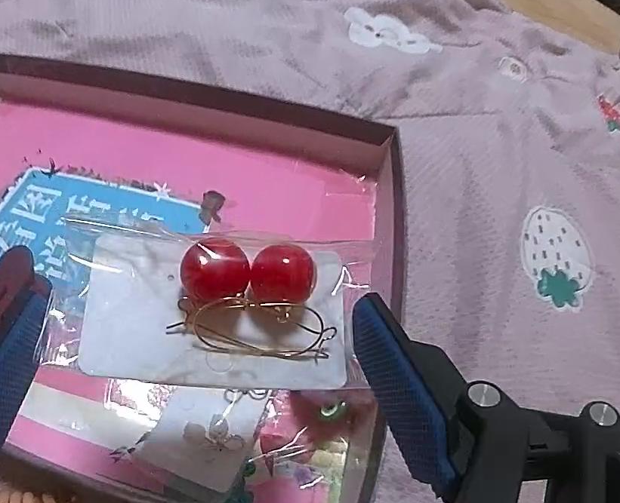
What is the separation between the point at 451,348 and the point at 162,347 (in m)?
0.169

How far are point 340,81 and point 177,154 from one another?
0.142 meters

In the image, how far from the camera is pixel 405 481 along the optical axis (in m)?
0.196

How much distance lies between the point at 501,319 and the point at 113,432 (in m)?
0.204

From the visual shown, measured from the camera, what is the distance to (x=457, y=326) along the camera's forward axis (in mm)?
239

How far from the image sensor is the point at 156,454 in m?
0.176

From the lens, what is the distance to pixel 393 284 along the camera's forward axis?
22.4cm

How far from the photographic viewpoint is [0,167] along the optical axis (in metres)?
0.244

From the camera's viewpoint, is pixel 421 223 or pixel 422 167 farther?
pixel 422 167

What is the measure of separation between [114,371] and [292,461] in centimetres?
12.2

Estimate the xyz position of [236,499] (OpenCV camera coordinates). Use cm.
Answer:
(-2.5, 10.9, 18.0)

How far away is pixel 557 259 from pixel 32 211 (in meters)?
0.325

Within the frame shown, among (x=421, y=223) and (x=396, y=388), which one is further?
(x=421, y=223)

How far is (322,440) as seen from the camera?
0.663ft

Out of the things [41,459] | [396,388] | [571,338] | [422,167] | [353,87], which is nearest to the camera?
[396,388]

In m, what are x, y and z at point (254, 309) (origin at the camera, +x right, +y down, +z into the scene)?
(-0.013, 0.014, 0.111)

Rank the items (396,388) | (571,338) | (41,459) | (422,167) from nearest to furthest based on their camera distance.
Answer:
(396,388)
(41,459)
(571,338)
(422,167)

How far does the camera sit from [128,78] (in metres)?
0.267

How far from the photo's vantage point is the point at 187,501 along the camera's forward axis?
6.76 inches

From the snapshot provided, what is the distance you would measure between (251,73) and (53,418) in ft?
0.873

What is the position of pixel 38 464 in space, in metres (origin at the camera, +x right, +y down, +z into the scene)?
(-0.093, 0.084, 0.138)

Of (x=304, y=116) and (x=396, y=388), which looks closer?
(x=396, y=388)

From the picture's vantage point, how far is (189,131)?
29.0 cm
